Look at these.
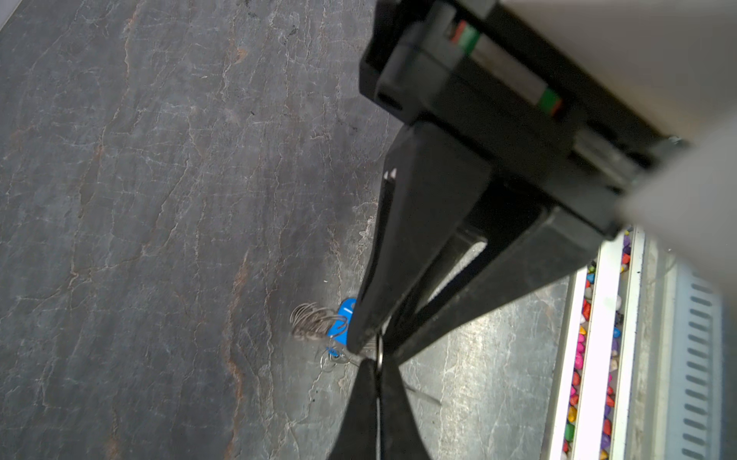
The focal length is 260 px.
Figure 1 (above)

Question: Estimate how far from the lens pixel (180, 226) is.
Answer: 25.9 cm from the camera.

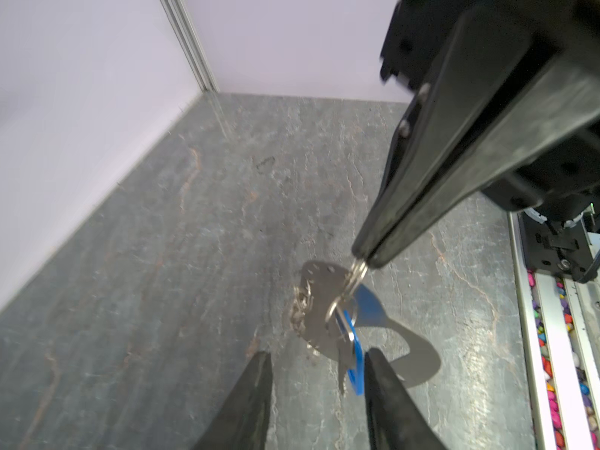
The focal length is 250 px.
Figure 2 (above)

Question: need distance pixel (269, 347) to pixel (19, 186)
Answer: They're about 48.4 cm apart.

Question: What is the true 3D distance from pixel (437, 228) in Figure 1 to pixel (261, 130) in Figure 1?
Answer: They're about 26.9 cm apart.

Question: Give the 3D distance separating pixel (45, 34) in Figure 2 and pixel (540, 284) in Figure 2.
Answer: The distance is about 81.7 cm.

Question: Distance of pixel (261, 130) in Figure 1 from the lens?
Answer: Pixel (261, 130) in Figure 1 sits about 28.0 cm away.

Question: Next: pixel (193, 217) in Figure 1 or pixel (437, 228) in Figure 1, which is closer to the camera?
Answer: Pixel (437, 228) in Figure 1 is closer.

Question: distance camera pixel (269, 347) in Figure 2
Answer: Pixel (269, 347) in Figure 2 sits about 31.3 cm away.

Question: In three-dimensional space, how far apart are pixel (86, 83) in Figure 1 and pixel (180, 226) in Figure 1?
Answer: Best guess: 20.8 cm.

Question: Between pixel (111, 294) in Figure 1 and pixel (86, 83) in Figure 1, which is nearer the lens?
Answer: Pixel (111, 294) in Figure 1 is in front.

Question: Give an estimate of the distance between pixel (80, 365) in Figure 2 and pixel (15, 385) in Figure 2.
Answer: They're about 8.4 cm apart.

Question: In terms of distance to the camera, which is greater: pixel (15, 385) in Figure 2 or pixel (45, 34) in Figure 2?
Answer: Looks like pixel (45, 34) in Figure 2.

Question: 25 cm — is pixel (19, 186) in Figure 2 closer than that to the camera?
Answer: Nope.

